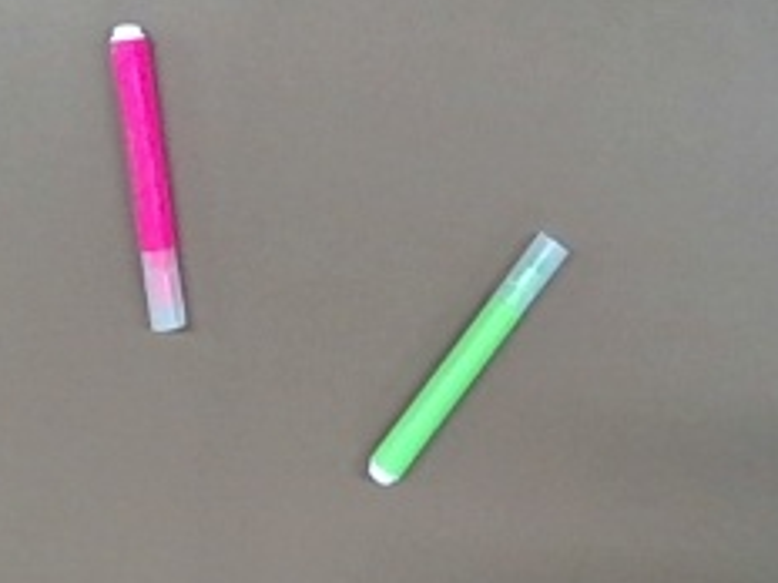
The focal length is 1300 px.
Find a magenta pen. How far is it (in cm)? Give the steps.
Pixel: (149, 179)
Endpoints: (126, 24), (172, 329)
Apparent size = sqrt((172 - 126)**2 + (329 - 24)**2) = 308 px
Actual size ~ 13.2 cm
Depth = focal length * actual size / apparent size = 1300 * 13.2 / 308 = 55.7 cm
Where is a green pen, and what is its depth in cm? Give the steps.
Pixel: (471, 356)
Endpoints: (377, 480), (555, 240)
Apparent size = sqrt((555 - 377)**2 + (480 - 240)**2) = 299 px
Actual size ~ 13.1 cm
Depth = focal length * actual size / apparent size = 1300 * 13.1 / 299 = 57.0 cm
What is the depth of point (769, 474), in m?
0.583
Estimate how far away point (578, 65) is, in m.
0.556
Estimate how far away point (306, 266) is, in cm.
57.4
